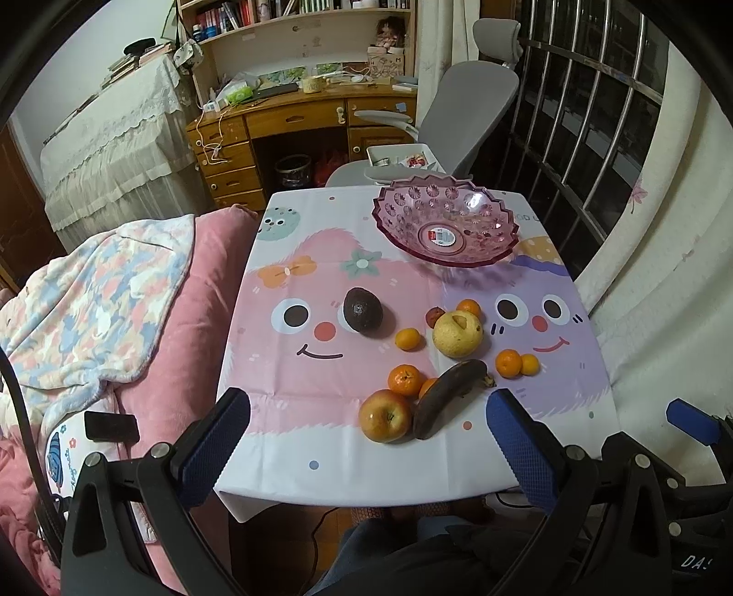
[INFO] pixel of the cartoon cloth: (321, 440)
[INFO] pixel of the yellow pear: (457, 333)
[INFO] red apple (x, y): (385, 415)
